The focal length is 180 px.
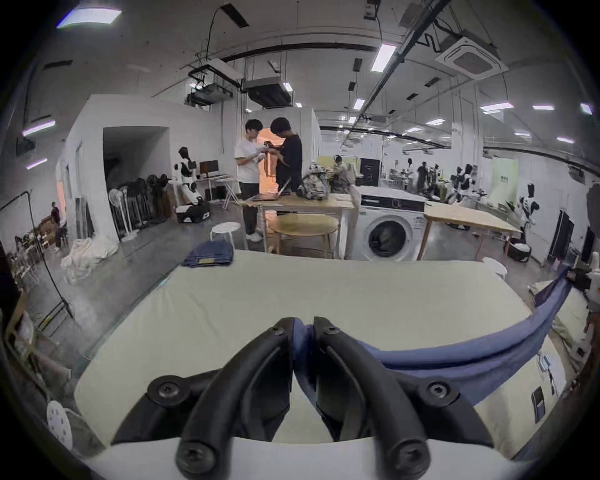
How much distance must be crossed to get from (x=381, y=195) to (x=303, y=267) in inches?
34.74

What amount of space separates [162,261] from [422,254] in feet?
10.37

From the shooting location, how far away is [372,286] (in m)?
0.75

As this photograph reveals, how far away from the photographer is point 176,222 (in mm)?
3406

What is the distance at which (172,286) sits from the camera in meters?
0.67

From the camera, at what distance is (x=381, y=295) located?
0.69 meters

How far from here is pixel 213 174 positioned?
4.92 meters

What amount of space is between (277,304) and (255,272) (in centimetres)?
24.3

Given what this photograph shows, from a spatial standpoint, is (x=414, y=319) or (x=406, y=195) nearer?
(x=414, y=319)

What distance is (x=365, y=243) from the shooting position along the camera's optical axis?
4.806 feet

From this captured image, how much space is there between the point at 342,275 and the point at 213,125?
21.118ft

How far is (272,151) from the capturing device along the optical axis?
2007 millimetres

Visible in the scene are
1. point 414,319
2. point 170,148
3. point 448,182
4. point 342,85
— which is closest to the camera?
point 414,319

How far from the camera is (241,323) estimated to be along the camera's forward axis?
54.4 centimetres

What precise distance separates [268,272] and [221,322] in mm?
348

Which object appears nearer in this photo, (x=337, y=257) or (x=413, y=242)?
(x=413, y=242)

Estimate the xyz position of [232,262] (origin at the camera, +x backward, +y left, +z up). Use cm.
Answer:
(-88.8, 35.3, -11.8)

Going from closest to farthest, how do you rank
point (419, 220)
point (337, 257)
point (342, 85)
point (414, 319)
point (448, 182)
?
point (414, 319), point (419, 220), point (337, 257), point (448, 182), point (342, 85)

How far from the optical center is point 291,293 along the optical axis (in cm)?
71.0

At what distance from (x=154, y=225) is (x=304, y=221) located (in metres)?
3.70

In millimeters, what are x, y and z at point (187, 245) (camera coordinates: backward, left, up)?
(-2449, 1772, -80)

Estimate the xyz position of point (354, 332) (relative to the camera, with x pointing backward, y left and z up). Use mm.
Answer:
(-524, -180, -308)

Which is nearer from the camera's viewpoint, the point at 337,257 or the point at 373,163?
the point at 337,257
